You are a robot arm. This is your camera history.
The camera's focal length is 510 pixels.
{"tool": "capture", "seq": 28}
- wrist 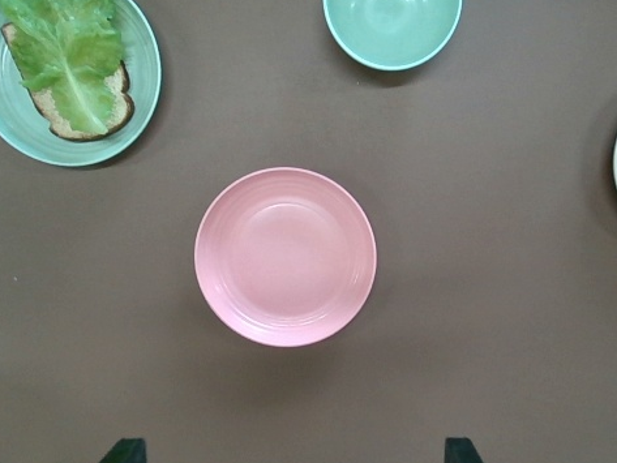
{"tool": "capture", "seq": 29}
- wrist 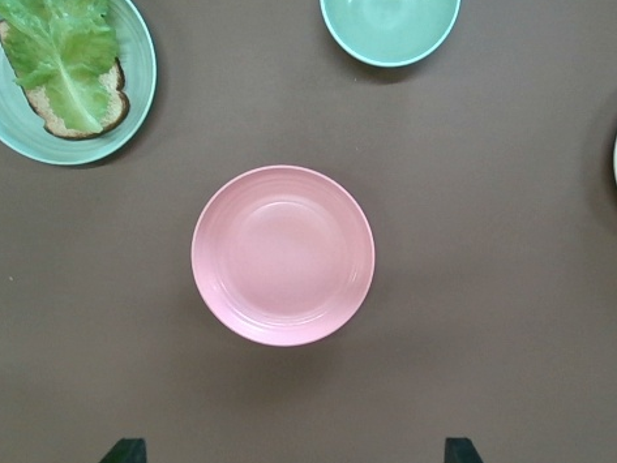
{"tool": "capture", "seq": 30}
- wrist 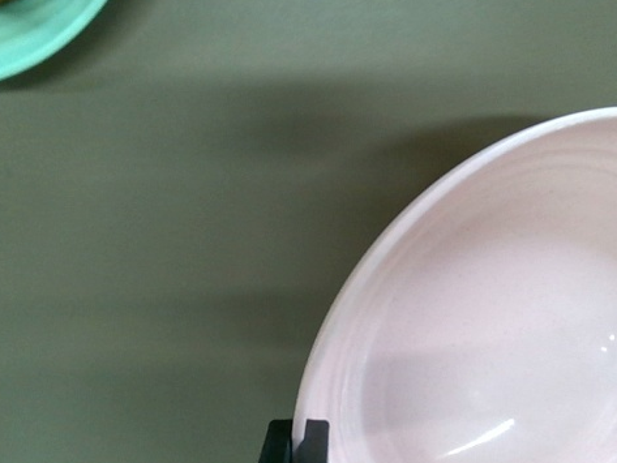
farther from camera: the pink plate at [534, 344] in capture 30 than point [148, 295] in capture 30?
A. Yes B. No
B
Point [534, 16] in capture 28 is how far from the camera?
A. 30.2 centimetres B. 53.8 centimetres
B
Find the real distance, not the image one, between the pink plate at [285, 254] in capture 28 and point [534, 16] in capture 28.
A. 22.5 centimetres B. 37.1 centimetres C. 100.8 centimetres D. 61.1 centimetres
B
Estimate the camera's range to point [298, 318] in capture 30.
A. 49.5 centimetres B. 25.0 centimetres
B
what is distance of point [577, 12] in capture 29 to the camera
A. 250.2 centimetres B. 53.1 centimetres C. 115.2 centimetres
B
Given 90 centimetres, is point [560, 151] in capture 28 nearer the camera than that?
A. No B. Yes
B
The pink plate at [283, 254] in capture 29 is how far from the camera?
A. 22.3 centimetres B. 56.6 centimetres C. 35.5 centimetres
B
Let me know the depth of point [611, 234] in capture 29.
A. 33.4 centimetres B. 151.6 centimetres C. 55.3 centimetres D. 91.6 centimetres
C
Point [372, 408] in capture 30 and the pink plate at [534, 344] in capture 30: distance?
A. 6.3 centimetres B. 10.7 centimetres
A
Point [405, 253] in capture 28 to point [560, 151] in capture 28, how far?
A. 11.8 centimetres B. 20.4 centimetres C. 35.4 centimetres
B
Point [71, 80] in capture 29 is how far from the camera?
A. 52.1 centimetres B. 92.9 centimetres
A
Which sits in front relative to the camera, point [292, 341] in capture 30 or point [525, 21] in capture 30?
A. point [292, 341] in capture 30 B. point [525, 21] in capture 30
B
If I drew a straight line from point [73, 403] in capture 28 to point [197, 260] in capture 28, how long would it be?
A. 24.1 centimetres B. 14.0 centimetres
A
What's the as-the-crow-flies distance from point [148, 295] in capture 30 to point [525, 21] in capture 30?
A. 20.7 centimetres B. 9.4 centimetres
A
